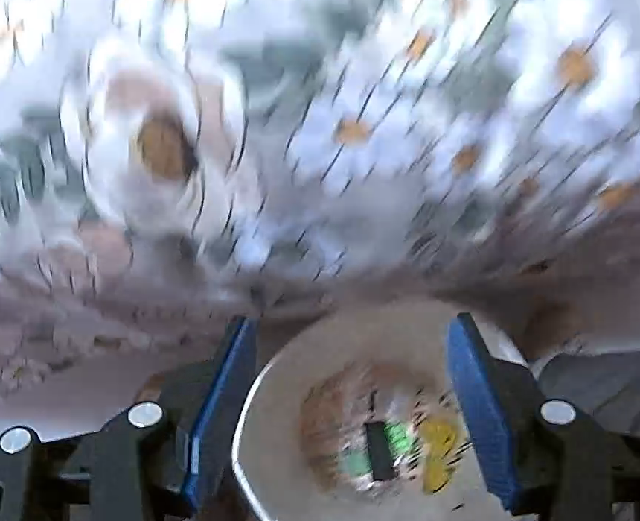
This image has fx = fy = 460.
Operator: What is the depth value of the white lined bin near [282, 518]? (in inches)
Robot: Its depth is about 13.1 in.
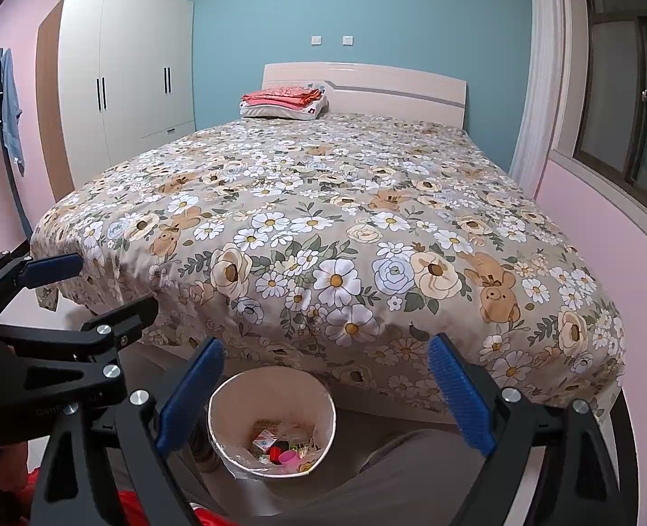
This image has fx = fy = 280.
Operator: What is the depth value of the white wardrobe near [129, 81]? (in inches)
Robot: Its depth is about 57.7 in.
